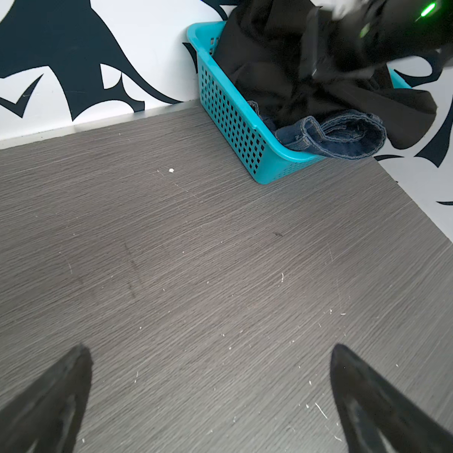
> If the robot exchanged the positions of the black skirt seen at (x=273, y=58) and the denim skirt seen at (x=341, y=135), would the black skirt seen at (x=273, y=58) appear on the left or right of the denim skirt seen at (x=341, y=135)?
Right.
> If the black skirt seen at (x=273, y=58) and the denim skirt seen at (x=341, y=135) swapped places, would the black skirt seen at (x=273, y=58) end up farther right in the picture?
Yes.
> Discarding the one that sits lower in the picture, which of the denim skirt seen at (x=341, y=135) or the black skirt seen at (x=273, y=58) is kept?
The black skirt.
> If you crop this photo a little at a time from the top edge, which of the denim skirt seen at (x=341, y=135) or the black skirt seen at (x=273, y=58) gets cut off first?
The black skirt.
